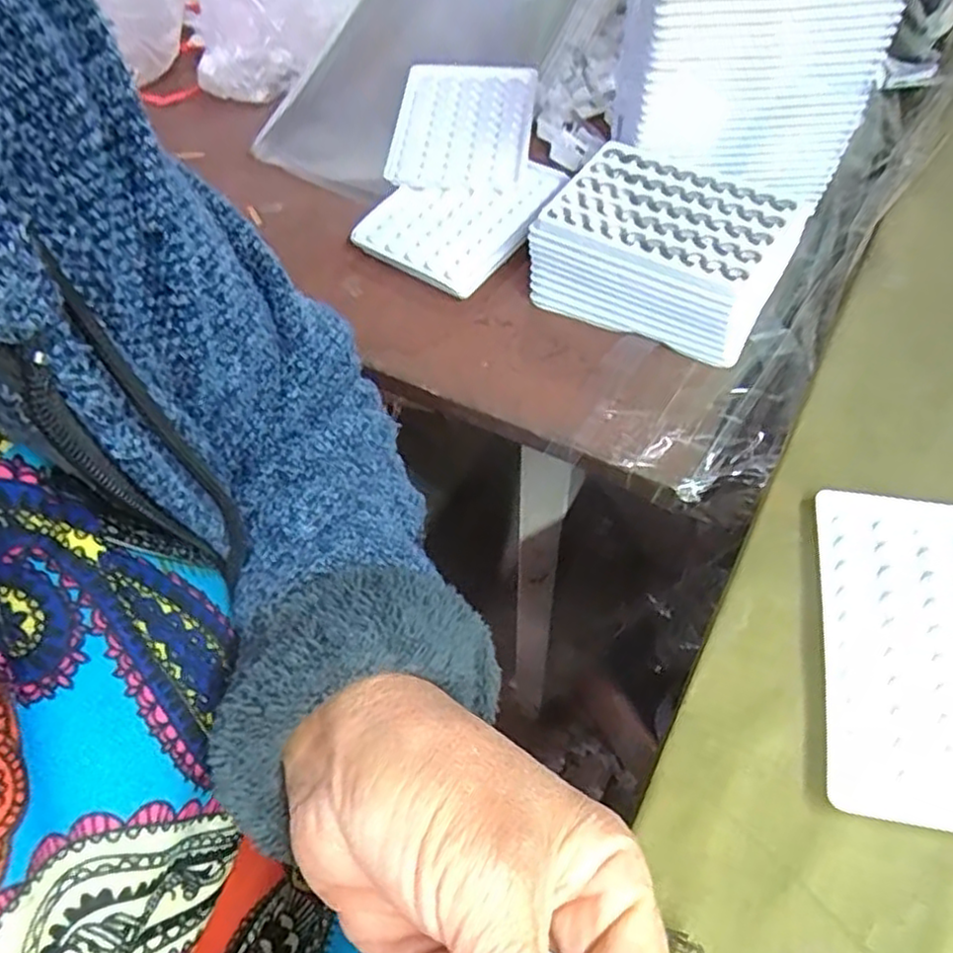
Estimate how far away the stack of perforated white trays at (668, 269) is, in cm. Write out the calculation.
Edges: (541, 212), (773, 291)
Actual size ≈ 14.1 cm
Size in the image = √((773 - 541)² + (291 - 212)²) = 245 px
Focal length ≈ 700 px
Distance from the camera = focal length × actual size / size in the image = 700 × 14.1 / 245 = 40.3 cm
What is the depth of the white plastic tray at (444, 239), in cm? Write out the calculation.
Edges: (350, 239), (566, 176)
Actual size ≈ 14.6 cm
Size in the image = √((566 - 350)² + (239 - 176)²) = 225 px
Distance from the camera = focal length × actual size / size in the image = 700 × 14.6 / 225 = 45.4 cm
